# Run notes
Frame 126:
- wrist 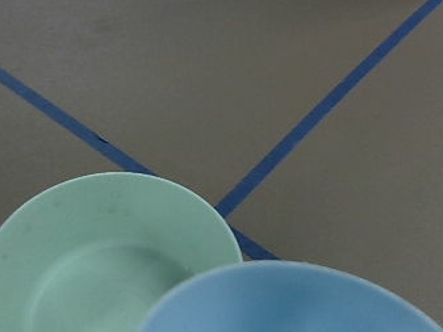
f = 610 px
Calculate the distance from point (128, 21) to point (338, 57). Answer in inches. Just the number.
6.5
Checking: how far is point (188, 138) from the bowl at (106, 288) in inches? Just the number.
4.8
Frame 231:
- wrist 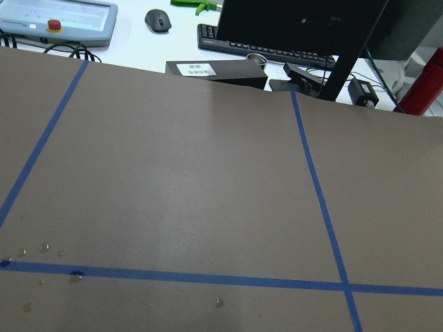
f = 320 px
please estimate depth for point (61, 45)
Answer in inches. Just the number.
29.8
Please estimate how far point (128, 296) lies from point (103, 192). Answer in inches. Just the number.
5.4
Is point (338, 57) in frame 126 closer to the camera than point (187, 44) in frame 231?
Yes
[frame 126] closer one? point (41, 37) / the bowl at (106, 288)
bowl at (106, 288)
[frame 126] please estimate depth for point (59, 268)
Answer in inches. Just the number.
12.6
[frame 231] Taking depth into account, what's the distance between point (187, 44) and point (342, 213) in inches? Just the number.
26.3
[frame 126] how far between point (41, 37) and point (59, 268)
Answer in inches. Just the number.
8.3
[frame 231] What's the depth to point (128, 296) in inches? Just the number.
12.7
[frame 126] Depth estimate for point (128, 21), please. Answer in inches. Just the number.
18.8
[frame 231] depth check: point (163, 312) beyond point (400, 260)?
No
